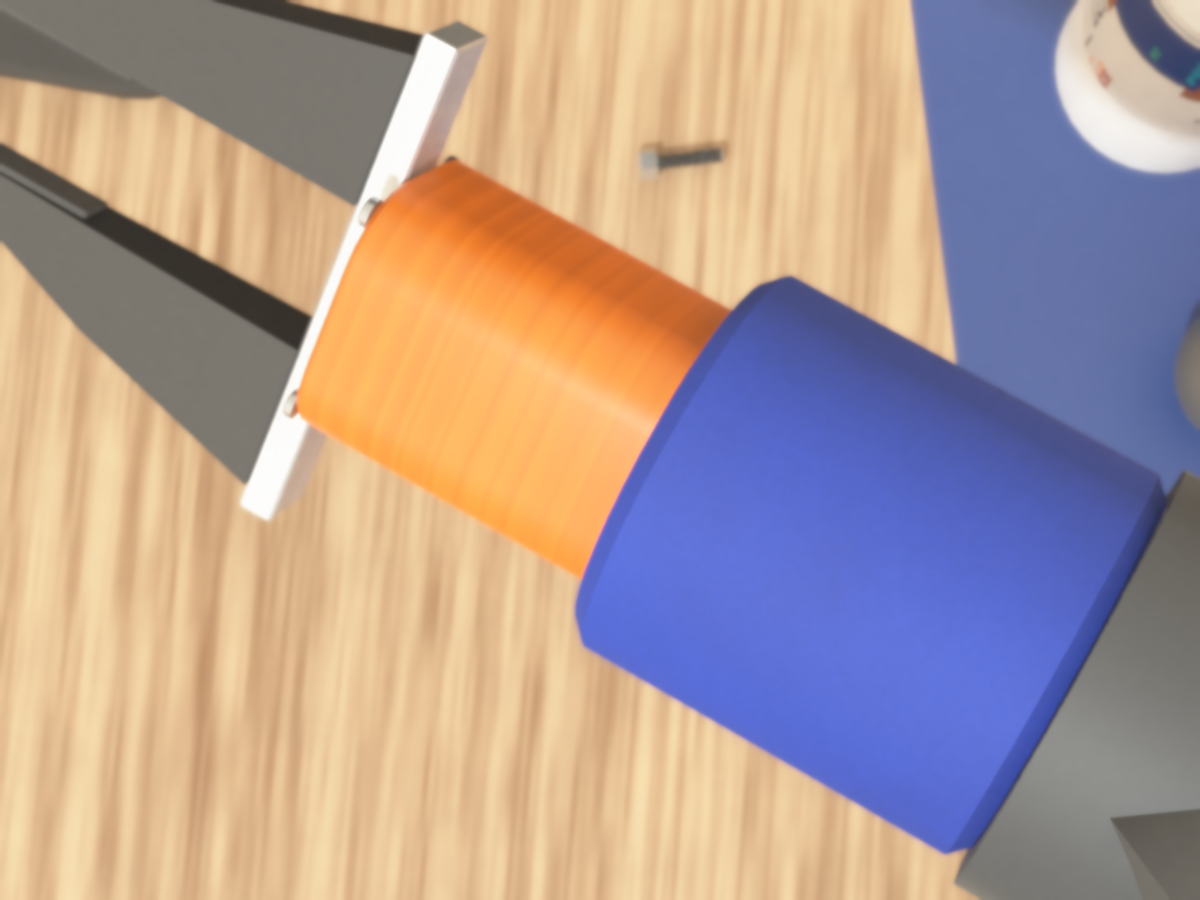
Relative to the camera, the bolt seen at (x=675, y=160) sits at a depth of 714 mm.
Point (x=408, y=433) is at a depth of 383 mm.
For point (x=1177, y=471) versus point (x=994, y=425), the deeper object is point (x=1177, y=471).
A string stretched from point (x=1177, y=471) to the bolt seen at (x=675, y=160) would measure 163 mm.
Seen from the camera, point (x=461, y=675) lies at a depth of 701 mm.
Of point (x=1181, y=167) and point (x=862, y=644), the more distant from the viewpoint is point (x=1181, y=167).
